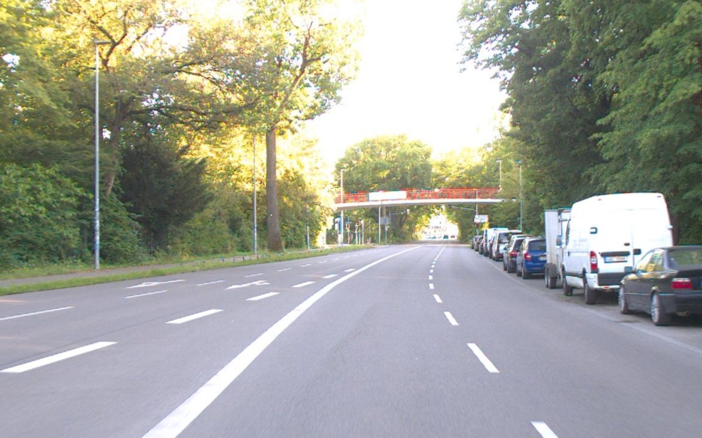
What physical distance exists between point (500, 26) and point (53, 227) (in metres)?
19.7

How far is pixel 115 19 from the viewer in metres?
47.5

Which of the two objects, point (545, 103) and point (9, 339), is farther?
point (545, 103)

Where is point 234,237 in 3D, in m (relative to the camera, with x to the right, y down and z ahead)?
(-8.41, 1.31, 70.17)

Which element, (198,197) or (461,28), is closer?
(461,28)

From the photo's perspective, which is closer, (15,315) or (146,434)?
(146,434)

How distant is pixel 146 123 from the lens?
149 ft

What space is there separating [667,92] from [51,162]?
26.3m

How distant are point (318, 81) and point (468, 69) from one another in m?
25.1

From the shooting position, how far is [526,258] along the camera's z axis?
3556 cm

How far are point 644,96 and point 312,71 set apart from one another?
35.6 m

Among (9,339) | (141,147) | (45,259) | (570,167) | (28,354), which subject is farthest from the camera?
(141,147)

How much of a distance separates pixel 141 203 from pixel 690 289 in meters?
36.8

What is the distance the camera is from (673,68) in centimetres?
2630

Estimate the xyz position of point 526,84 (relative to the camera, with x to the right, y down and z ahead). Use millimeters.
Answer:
(7412, -5443, 40666)

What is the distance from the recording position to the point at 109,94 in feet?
137

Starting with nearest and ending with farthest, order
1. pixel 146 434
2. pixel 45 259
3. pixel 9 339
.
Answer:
pixel 146 434 → pixel 9 339 → pixel 45 259

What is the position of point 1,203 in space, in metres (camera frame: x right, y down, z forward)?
(-11.66, -0.50, 32.65)

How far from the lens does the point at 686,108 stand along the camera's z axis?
26.7m

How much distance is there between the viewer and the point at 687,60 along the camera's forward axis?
26.1 metres

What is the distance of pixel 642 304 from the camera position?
60.4 ft

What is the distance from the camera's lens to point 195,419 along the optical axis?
800 centimetres

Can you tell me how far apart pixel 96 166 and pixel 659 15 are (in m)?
24.1
